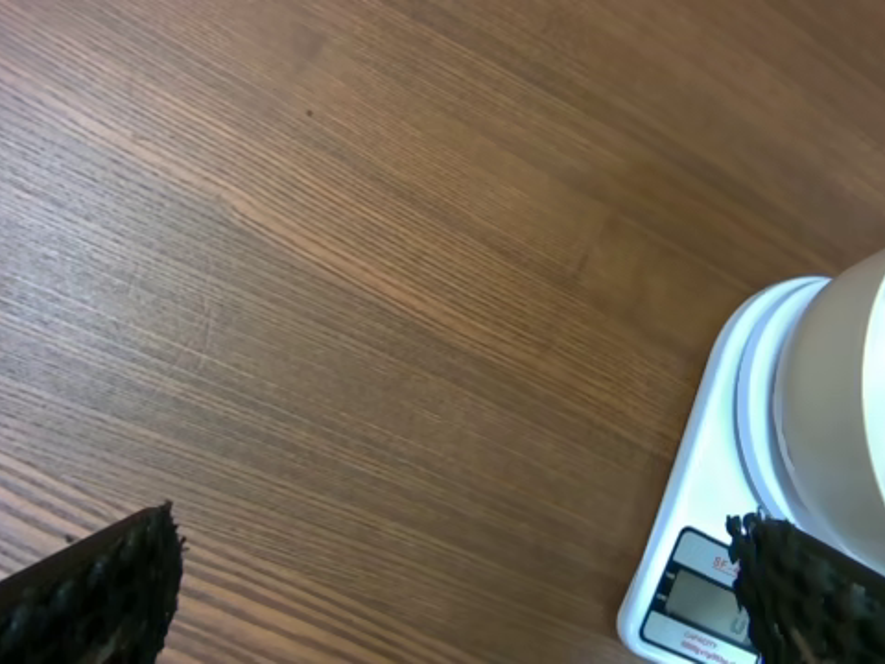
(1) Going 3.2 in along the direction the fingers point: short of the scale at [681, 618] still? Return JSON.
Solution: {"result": true}
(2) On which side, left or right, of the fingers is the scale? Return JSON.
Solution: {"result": "right"}
